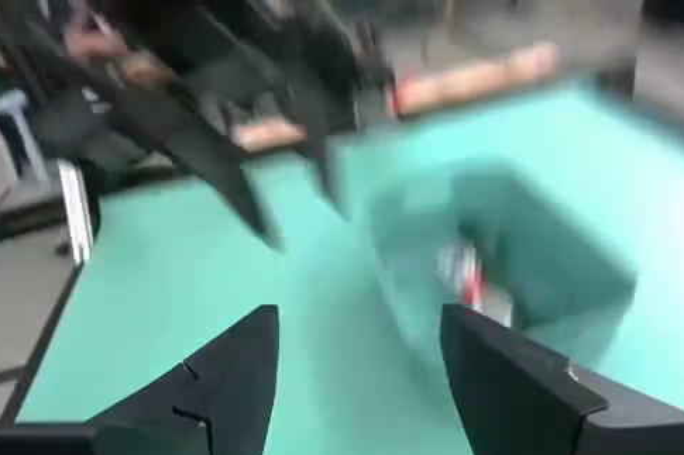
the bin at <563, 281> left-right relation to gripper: right
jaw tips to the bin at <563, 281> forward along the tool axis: 21.9 cm
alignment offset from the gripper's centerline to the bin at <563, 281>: right: 16.7 cm, then down: 8.8 cm
